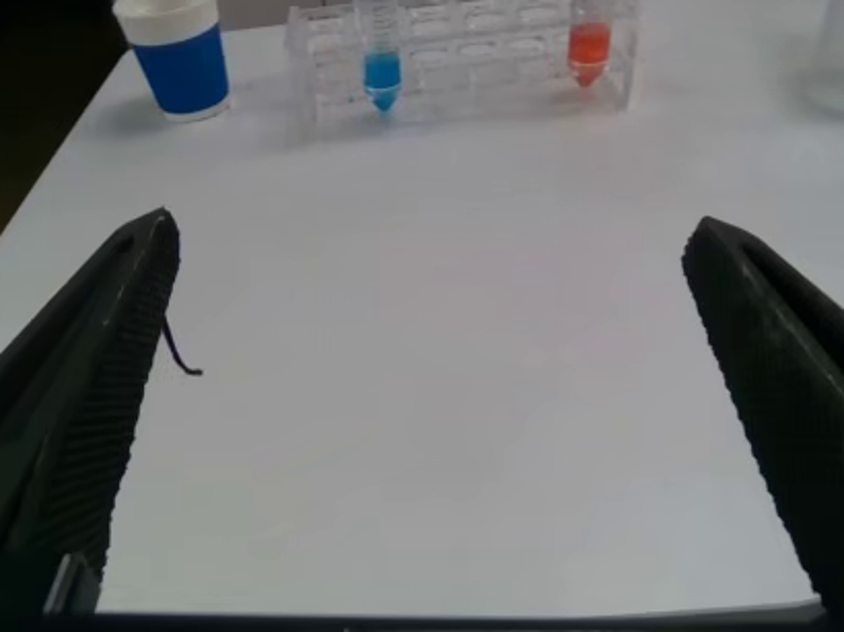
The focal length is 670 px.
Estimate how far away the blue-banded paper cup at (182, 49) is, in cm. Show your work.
Real span ≈ 6.3 cm
Opposite edges: (136, 56), (220, 45)
Span in the image = √((220 - 136)² + (56 - 45)²) = 85 px
Distance from the camera = focal length × real span / span in the image = 670 × 6.3 / 85 = 49.7 cm
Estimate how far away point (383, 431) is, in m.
0.293
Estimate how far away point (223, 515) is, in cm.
27.2
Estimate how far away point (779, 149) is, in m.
0.413
